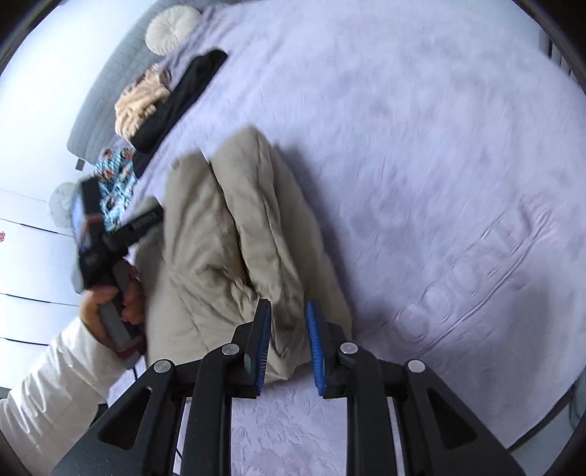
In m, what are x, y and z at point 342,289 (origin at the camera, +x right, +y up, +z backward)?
(0.049, -0.033, -0.186)

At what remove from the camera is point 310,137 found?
0.233 metres

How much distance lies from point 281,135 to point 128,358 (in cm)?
32.9

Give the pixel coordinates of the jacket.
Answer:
(227, 227)

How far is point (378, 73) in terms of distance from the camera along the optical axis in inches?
7.44

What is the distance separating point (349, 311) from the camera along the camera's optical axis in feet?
0.573

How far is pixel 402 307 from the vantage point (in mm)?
156

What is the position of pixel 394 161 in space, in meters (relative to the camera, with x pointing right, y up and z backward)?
(0.099, 0.082, -0.176)

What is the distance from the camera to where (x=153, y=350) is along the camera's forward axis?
0.669ft

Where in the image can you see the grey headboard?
[109,91]

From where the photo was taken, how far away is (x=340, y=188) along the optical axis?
20.3 cm

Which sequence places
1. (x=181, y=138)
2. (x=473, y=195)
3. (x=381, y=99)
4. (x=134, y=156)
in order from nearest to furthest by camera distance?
(x=473, y=195) < (x=381, y=99) < (x=181, y=138) < (x=134, y=156)

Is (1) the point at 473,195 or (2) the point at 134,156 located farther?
(2) the point at 134,156

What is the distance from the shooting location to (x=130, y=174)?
0.673 m

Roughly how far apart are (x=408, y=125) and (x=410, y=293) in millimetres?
156

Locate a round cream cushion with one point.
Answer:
(171, 29)

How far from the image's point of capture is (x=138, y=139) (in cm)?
55.3

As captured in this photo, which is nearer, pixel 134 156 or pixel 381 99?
pixel 381 99

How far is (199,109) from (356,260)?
1.798ft

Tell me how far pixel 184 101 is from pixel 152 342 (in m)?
0.660
